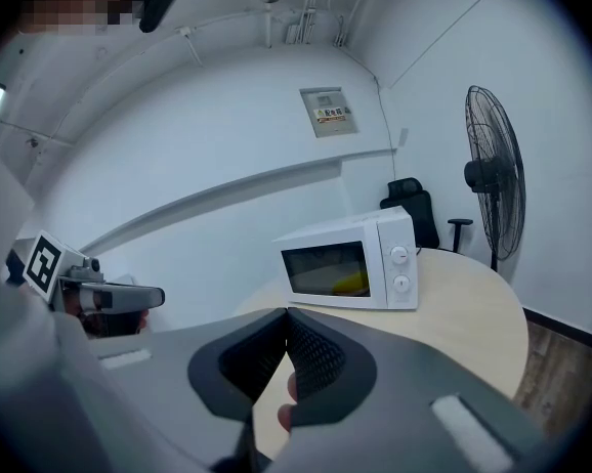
Prompt: Need depth of the white microwave at pixel column 355, row 264 from the camera.
[a] 0.40 m
[b] 1.72 m
[c] 0.65 m
[d] 1.06 m
Response: a

Prompt: Need depth of the black chair at pixel column 410, row 208 from the camera.
[a] 3.20 m
[b] 1.98 m
[c] 1.23 m
[d] 5.16 m
Response: c

Prompt: Need depth of the point at column 409, row 183 from the camera.
[a] 2.75 m
[b] 4.11 m
[c] 1.84 m
[d] 1.23 m
Response: d

Prompt: Need depth of the point at column 188, row 263 from the camera.
[a] 0.93 m
[b] 0.65 m
[c] 1.88 m
[d] 1.32 m
Response: d

Prompt: Need depth of the point at column 327, row 196 from the camera.
[a] 0.98 m
[b] 0.68 m
[c] 0.47 m
[d] 1.42 m
Response: d

Prompt: Need depth of the point at column 305, row 170 from the camera.
[a] 2.76 m
[b] 1.38 m
Response: b

